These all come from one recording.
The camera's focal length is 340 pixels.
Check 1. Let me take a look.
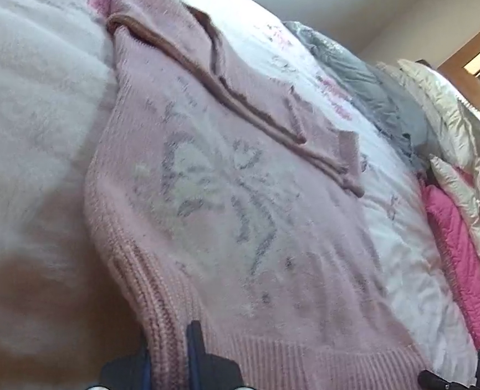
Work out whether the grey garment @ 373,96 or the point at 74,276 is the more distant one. That's the grey garment @ 373,96.
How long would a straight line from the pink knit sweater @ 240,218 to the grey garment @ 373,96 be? It comes to 117.2 centimetres.
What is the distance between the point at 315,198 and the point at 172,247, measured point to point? They're about 29.9 centimetres apart.
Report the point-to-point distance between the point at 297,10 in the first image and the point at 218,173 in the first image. About 208.5 centimetres.
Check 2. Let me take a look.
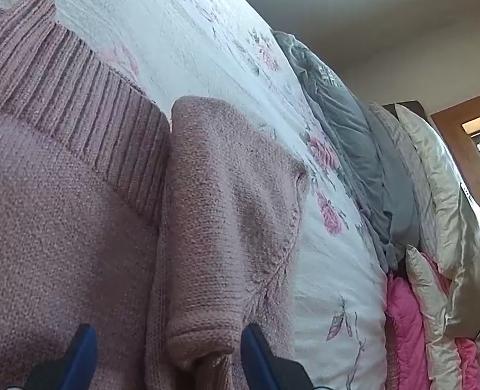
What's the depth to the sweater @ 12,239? 10.5 centimetres, roughly.
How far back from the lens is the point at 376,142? Maybe 114.5 centimetres.
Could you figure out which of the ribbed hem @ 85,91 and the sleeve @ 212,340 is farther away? My answer is the ribbed hem.
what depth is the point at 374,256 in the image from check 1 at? I'd estimate 47.6 centimetres.
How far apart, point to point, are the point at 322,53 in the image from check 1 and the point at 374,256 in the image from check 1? About 108.0 centimetres apart.
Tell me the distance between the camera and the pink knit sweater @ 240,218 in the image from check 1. Its depth is about 30.4 centimetres.
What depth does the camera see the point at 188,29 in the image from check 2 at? 41.3 centimetres or so.
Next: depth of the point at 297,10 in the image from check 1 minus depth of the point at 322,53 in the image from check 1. The point at 297,10 in the image from check 1 sits 65.6 centimetres further back.
